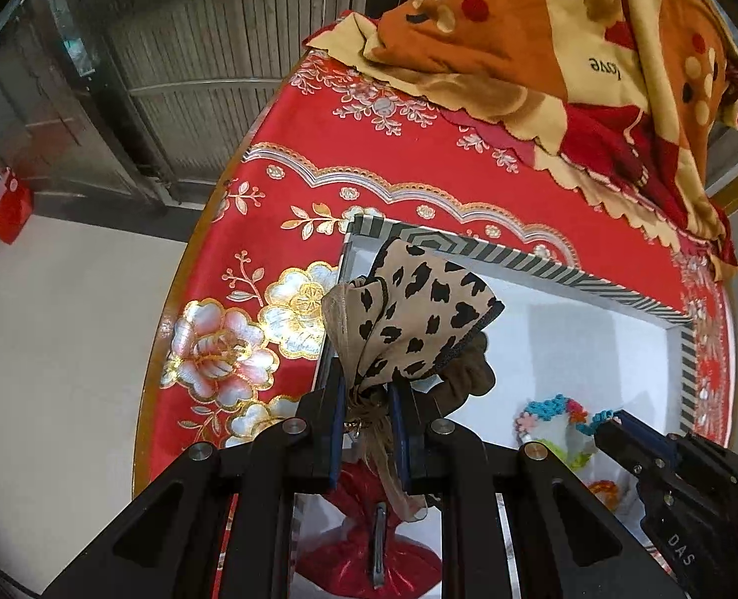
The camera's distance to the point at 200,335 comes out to 0.143m.
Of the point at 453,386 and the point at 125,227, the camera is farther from the point at 125,227.
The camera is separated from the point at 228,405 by 0.143m.
